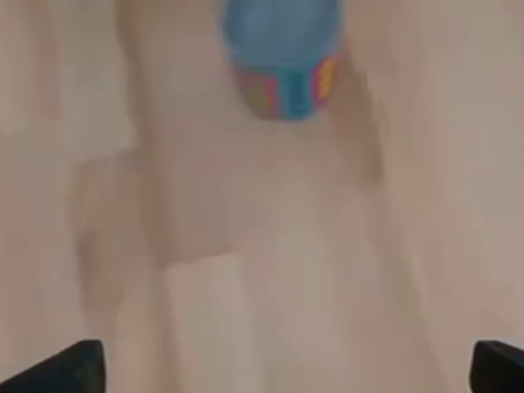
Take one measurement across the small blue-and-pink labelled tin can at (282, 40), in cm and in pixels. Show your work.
Real size ≈ 5.8 cm
Edges: (224, 40), (338, 40)
Size in pixels = 338 − 224 = 114 px
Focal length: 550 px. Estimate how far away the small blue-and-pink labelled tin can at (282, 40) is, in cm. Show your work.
Distance = focal length × real size / size in pixels = 550 × 5.8 / 114 = 28.0 cm
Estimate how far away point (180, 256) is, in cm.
31.8
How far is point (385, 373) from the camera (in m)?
0.289
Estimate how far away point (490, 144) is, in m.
0.307
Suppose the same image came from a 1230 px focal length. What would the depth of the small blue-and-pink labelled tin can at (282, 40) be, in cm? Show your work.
Distance = focal length × real size / size in pixels = 1230 × 5.8 / 114 = 62.6 cm
